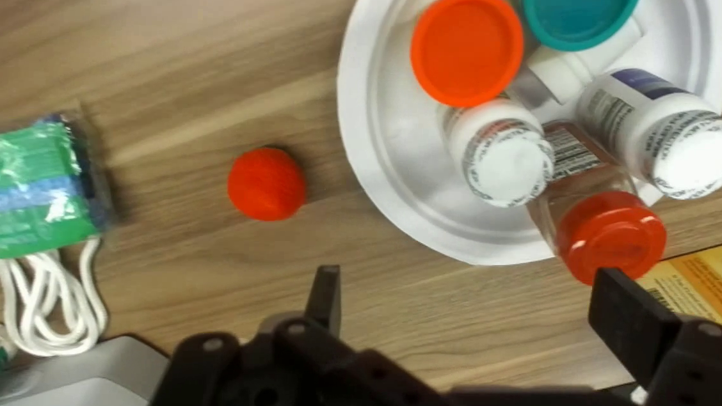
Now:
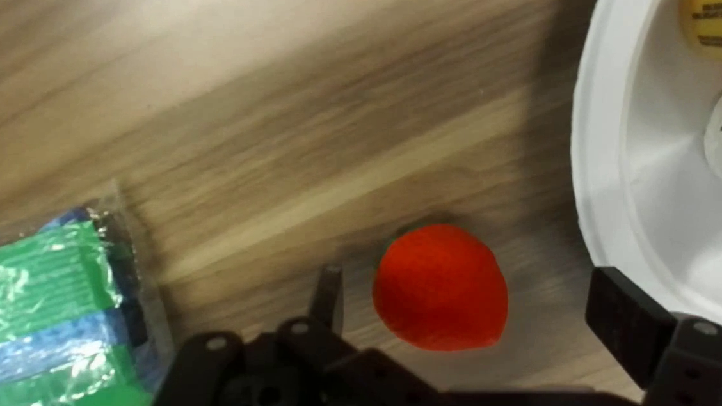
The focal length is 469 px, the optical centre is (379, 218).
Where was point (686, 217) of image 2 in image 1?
[431, 161]
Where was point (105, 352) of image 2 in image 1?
[69, 199]
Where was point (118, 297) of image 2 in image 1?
[78, 169]
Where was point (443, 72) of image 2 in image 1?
[276, 57]
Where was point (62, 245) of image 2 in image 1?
[45, 135]
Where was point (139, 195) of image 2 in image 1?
[92, 110]
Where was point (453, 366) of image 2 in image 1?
[292, 239]
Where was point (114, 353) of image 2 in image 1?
[75, 201]
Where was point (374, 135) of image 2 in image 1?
[236, 90]
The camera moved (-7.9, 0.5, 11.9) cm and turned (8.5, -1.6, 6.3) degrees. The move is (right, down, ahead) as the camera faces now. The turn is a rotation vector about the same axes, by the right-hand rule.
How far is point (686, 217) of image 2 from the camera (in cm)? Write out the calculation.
Match in image 1: (431, 161)
Lens distortion: small
Without the rotation = (431, 161) rotated by (-8.5, 1.6, -6.3) degrees = (441, 225)
Parallax in x = 441 - 686 = -245 px
Pixels from centre = 441 - 379 = 62 px
Depth = (focal length × move right - pixels from centre × move ahead) / parallax = (469 × (-7.9) - 62 × 11.9) / (-245) = (-3705.1 - 737.8) / (-245) = -4442.9 / (-245) = 18.1 cm
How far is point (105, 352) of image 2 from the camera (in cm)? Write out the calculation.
Match in image 1: (69, 199)
Lens distortion: small
Without the rotation = (69, 199) rotated by (-8.5, 1.6, -6.3) degrees = (88, 302)
Parallax in y = 302 - 352 = -50 px
Pixels from centre = 302 - 218 = 84 px
Depth = (focal length × move down - pixels from centre × move ahead) / parallax = (469 × 0.5 - 84 × 11.9) / (-50) = (234.5 - 999.6) / (-50) = -765.1 / (-50) = 15.3 cm
